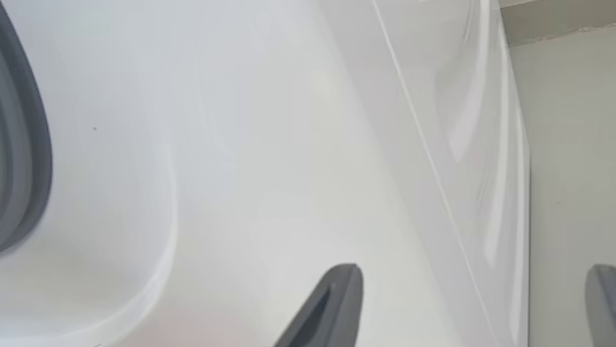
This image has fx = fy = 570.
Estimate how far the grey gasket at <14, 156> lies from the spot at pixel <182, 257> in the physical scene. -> It comes to 8.4 cm.
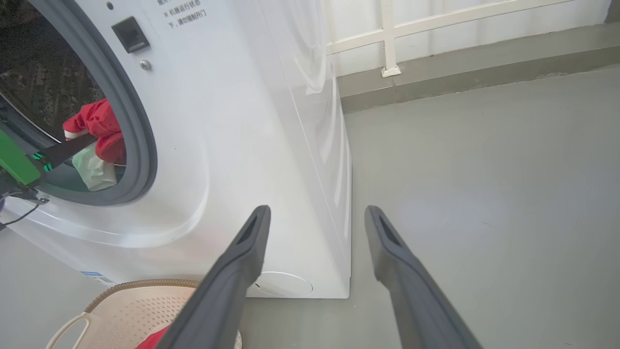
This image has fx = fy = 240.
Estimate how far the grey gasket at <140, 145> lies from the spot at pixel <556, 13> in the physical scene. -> It comes to 119.3 cm.
